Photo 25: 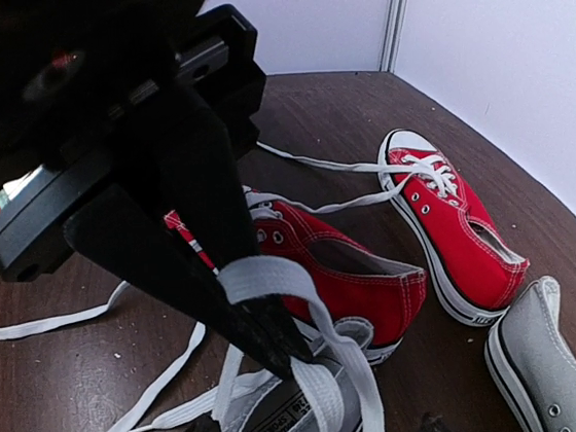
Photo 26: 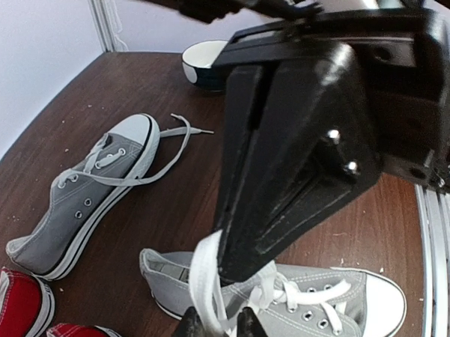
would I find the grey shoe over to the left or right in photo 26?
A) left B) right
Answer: A) left
